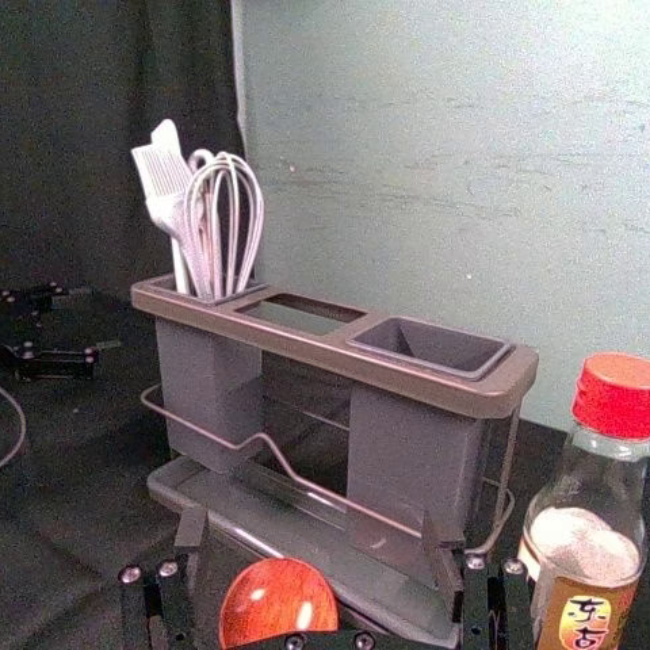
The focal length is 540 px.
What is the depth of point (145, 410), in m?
0.504
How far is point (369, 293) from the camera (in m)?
0.877
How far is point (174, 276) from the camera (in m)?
0.347
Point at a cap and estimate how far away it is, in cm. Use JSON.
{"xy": [622, 398], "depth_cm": 19.4}
